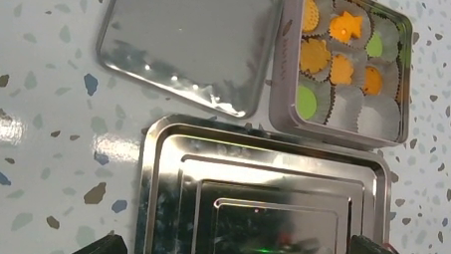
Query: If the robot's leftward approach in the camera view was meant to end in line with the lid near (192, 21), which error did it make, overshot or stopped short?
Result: stopped short
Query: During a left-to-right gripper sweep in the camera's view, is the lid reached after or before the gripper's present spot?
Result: before
